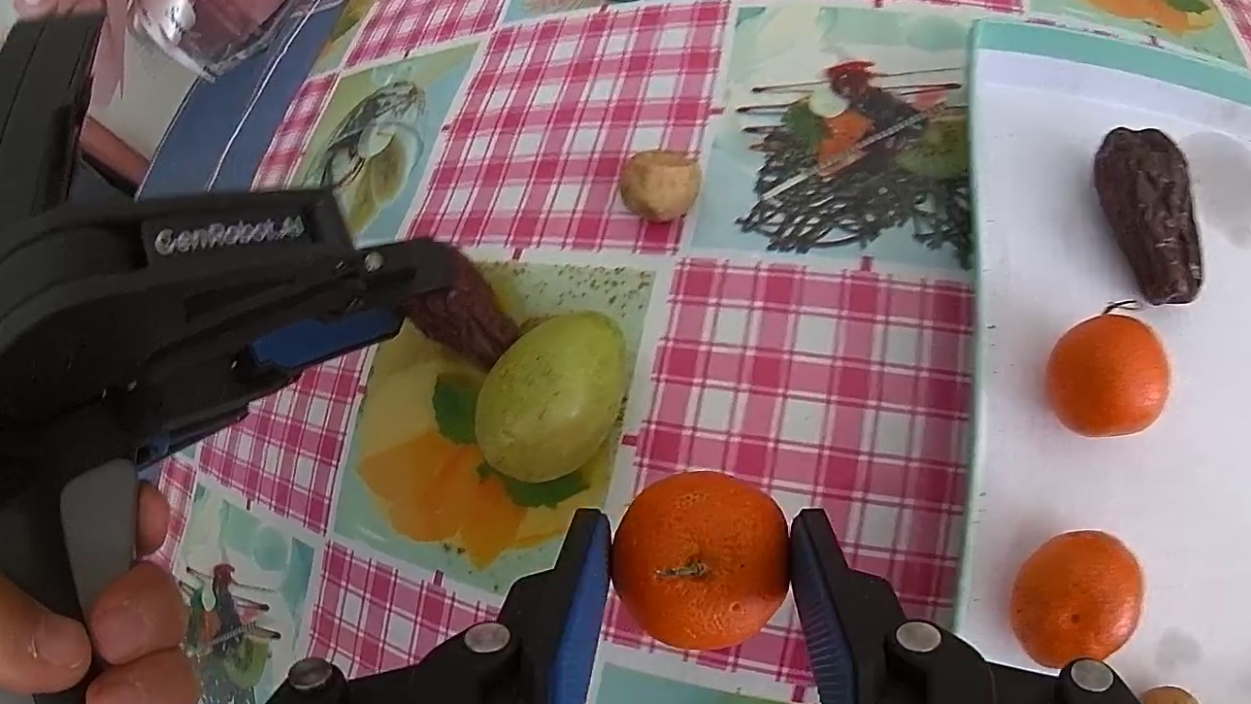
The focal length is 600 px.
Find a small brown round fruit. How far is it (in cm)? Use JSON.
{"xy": [660, 183], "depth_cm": 18.0}
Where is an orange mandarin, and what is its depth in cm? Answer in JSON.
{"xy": [699, 561], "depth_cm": 10.8}
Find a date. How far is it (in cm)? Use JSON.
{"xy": [465, 317], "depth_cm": 18.1}
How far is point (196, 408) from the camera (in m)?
0.132
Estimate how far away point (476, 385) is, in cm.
19.9
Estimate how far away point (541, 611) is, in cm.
8.2
